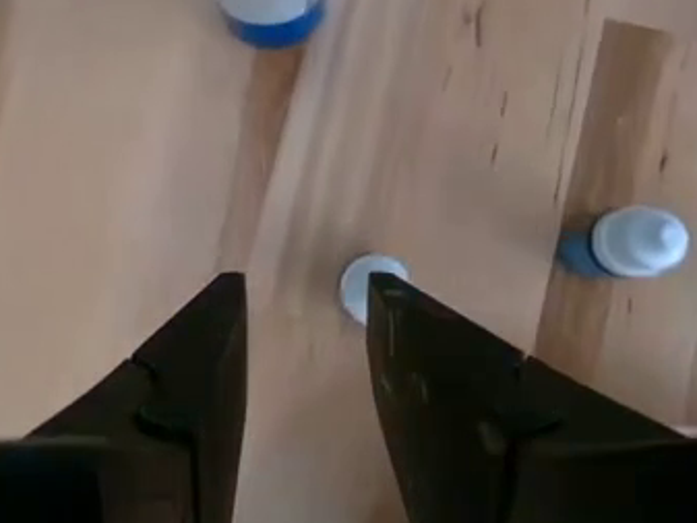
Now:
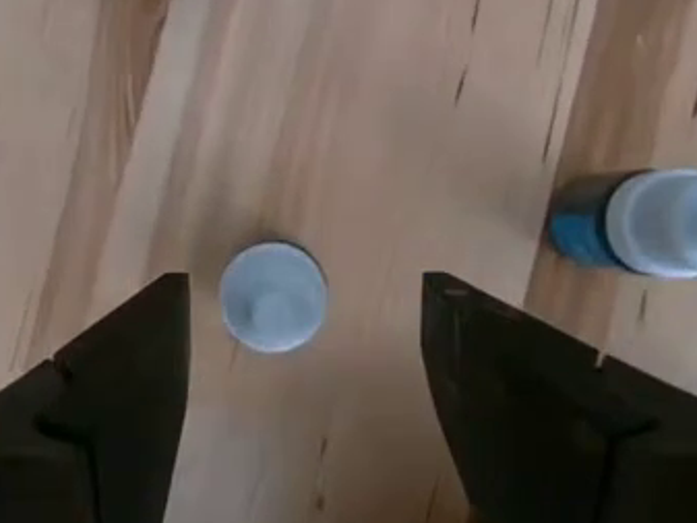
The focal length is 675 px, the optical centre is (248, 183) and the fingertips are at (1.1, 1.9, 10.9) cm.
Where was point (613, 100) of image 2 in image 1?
[602, 161]
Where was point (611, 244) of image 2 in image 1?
[597, 258]
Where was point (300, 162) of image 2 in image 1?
[383, 204]
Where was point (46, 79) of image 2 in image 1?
[208, 150]
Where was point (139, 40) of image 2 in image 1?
[271, 124]
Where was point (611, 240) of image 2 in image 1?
[597, 255]
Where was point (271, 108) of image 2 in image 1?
[363, 168]
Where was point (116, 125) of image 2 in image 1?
[255, 180]
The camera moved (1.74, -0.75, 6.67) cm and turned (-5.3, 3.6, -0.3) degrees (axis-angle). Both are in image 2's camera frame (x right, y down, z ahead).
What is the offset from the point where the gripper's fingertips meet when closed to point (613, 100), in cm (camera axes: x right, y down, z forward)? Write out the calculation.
In image 1: (602, 161)
Lens distortion: small
Without the rotation = (602, 161) rotated by (5.3, -3.6, 0.3) degrees = (552, 101)
Shift in x = 552 - 613 = -61 px
Pixels from centre = 552 - 248 = 304 px
Depth = (focal length × move right - pixels from centre × move ahead) / shift = (675 × 1.74 - 304 × 6.67) / (-61) = (1174.5 - 2027.68) / (-61) = -853.18 / (-61) = 14.0 cm
Right of the camera = (x - centre x) × depth / focal length = (613 - 248) × 14.0 / 675 = 7.6 cm
Down from the camera = (y - centre y) × depth / focal length = (100 - 183) × 14.0 / 675 = -1.7 cm
From the fingertips = (right, down, depth) - fingertips = (7.6, -1.7, 14.0) - (1.1, 1.9, 10.9) = (6.5, -3.6, 3.1) cm
Between the fingers? no
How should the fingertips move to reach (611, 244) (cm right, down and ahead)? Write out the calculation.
In image 1: (597, 258)
Lens distortion: small
Without the rotation = (597, 258) rotated by (5.3, -3.6, 0.3) degrees = (543, 196)
Shift in x = 543 - 611 = -68 px
Pixels from centre = 543 - 248 = 295 px
Depth = (focal length × move right - pixels from centre × move ahead) / shift = (675 × 1.74 - 295 × 6.67) / (-68) = (1174.5 - 1967.65) / (-68) = -793.15 / (-68) = 11.7 cm
Right of the camera = (x - centre x) × depth / focal length = (611 - 248) × 11.7 / 675 = 6.3 cm
Down from the camera = (y - centre y) × depth / focal length = (244 - 183) × 11.7 / 675 = 1.1 cm
From the fingertips = (right, down, depth) - fingertips = (6.3, 1.1, 11.7) - (1.1, 1.9, 10.9) = (5.2, -0.8, 0.8) cm
Between the fingers? no
